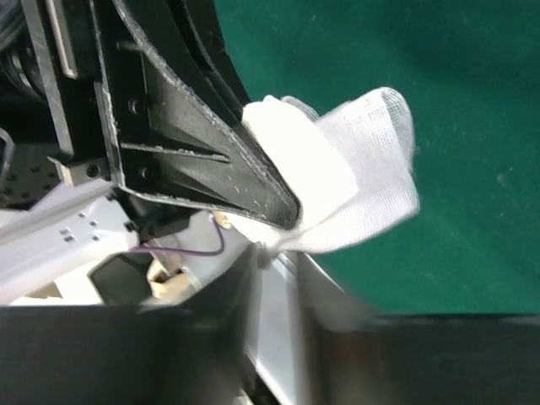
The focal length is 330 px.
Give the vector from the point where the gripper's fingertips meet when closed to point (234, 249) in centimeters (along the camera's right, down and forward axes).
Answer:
(-7.5, 5.6, 44.5)

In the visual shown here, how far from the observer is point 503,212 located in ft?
0.677

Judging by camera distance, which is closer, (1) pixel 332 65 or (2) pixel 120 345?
(2) pixel 120 345

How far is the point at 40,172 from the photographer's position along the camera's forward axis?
0.697 feet

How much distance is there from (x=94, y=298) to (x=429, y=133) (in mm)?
2346

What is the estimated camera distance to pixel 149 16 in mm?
115

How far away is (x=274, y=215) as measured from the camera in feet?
0.431

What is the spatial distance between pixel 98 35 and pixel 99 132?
41 millimetres

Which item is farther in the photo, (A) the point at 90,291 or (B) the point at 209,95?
(A) the point at 90,291

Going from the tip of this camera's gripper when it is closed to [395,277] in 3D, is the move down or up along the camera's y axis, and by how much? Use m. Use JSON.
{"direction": "down", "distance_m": 0.047}

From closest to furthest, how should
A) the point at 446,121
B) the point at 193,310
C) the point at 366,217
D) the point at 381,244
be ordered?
1. the point at 193,310
2. the point at 366,217
3. the point at 446,121
4. the point at 381,244

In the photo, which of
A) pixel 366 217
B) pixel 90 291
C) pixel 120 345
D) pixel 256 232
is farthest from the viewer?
pixel 90 291

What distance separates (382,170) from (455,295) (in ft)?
0.669

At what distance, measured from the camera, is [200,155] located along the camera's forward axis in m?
0.134

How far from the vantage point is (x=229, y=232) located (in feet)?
1.888

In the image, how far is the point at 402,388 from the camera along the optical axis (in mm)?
29

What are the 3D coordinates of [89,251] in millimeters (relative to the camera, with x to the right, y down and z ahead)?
(-218, 51, 385)

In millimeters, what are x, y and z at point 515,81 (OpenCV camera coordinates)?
(124, -66, 171)

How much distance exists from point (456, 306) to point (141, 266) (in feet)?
7.483

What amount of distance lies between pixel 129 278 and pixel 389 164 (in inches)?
93.78

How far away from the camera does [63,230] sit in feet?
1.245

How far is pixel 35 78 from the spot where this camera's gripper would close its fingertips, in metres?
0.135

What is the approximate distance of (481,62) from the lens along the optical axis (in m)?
0.178

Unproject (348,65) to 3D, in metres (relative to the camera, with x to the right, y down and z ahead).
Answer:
(0.053, -0.105, 0.242)

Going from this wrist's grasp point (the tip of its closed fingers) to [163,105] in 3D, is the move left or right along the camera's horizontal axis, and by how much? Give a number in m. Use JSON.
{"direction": "left", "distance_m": 0.045}

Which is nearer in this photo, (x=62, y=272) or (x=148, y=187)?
(x=148, y=187)

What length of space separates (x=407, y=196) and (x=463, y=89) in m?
0.119
